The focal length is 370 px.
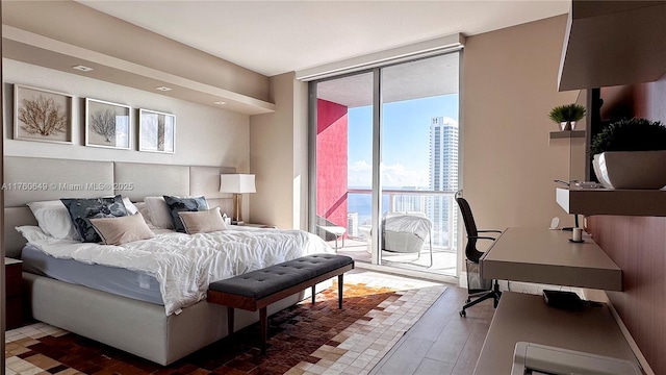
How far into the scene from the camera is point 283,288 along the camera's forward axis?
2.66 m

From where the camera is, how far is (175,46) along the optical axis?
14.3 ft

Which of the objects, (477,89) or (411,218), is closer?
(477,89)

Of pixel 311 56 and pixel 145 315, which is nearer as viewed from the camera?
pixel 145 315

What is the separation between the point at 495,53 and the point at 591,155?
10.7ft

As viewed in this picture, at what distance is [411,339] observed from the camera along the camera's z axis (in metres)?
2.83

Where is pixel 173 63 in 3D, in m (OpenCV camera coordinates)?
(-1.88, -1.46, 4.34)

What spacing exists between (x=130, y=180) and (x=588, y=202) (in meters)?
4.38

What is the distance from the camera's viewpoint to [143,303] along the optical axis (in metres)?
2.42

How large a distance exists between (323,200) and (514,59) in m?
3.11

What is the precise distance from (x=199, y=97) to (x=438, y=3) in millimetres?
2974

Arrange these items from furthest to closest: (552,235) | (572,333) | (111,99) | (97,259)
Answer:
(111,99) → (97,259) → (552,235) → (572,333)

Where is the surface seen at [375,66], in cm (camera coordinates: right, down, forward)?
(56, -161, 489)

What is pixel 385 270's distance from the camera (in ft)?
16.3

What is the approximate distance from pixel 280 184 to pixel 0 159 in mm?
4691

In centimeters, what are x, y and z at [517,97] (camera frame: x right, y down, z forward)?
(196, -95, 391)

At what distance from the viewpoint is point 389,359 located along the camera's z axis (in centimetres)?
250

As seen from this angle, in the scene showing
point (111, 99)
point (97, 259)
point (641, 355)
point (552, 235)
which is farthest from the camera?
point (111, 99)

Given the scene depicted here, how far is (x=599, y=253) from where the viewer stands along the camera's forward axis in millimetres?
1545

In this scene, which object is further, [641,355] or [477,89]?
[477,89]

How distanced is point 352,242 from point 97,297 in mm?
3428

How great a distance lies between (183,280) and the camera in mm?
2451

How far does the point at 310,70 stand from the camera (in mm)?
5301
